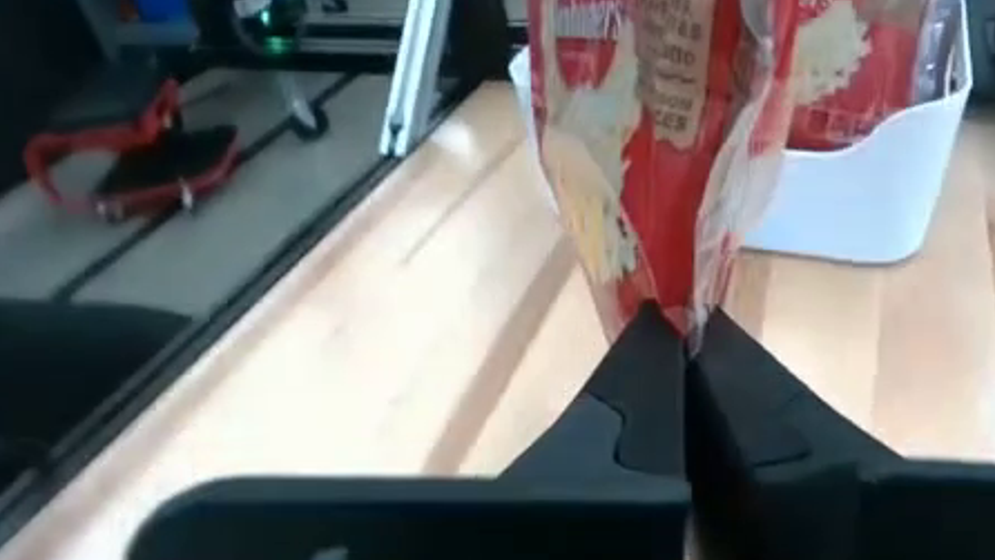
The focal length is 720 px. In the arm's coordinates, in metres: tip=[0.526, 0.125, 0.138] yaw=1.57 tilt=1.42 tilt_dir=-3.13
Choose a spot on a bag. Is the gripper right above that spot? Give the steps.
Bag: pixel (665, 50)
Spot straight below the gripper: (664, 332)
Offset right in the picture ~ 0.003 m
Offset up in the picture ~ 0.007 m
Picture right, in the arm's axes = (cos(yaw), sin(yaw)) = (cos(1.57), sin(1.57)) = (0.001, 1.000)
Picture up, in the arm's axes = (-sin(yaw), cos(yaw)) = (-1.000, 0.001)
Move = offset right * picture right + offset up * picture up = 0.003 * (0.001, 1.000) + 0.007 * (-1.000, 0.001) = (-0.007, 0.003) m
New position = tip + move = (0.526, 0.125) + (-0.007, 0.003) = (0.519, 0.128) m
Length of the move = sqrt((-0.007)**2 + 0.003**2) = 0.008 m
Lined up (within 0.02 m)? 0.008 < 0.02, so yes
